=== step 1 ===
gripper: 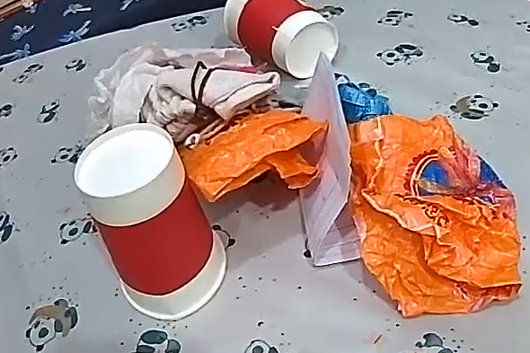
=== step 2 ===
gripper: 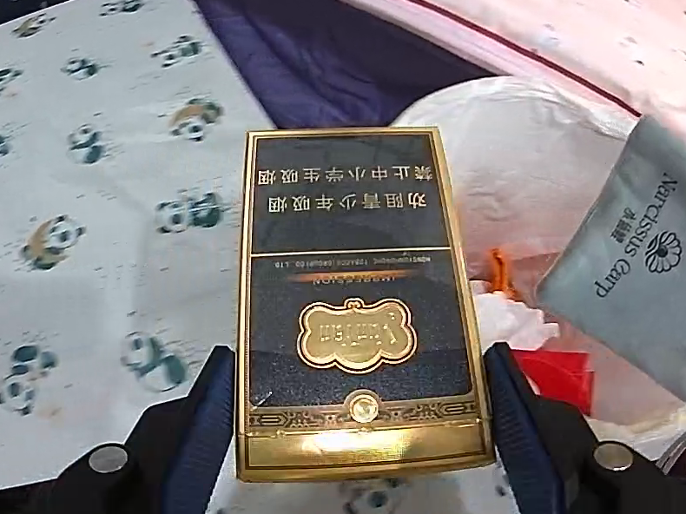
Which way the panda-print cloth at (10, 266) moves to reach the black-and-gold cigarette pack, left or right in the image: right.
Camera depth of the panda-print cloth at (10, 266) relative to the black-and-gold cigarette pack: farther.
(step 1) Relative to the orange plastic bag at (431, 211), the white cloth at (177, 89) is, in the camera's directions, 5.7 in to the left, 3.0 in up and 2.4 in forward.
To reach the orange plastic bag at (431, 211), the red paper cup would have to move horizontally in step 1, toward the right.
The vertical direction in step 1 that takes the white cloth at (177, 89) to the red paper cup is down.
